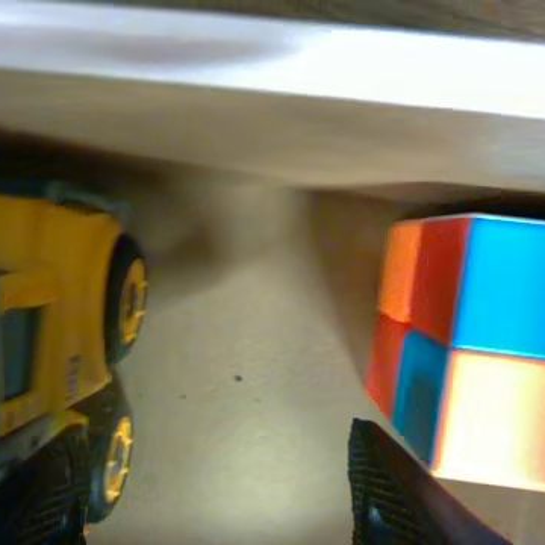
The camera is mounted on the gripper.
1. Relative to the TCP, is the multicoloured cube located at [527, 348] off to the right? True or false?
true
